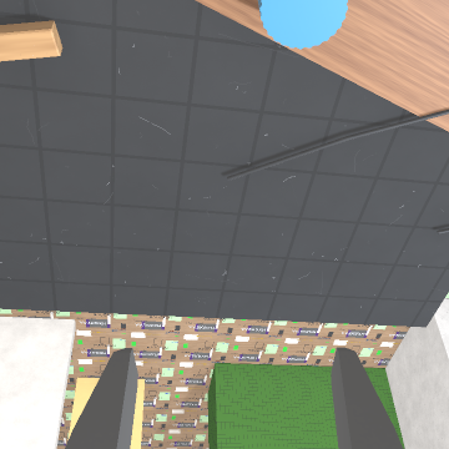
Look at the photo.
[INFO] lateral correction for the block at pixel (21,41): left
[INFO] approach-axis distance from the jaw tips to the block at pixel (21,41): 26.1 cm
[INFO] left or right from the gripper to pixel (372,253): right
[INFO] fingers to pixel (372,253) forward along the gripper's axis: 28.4 cm
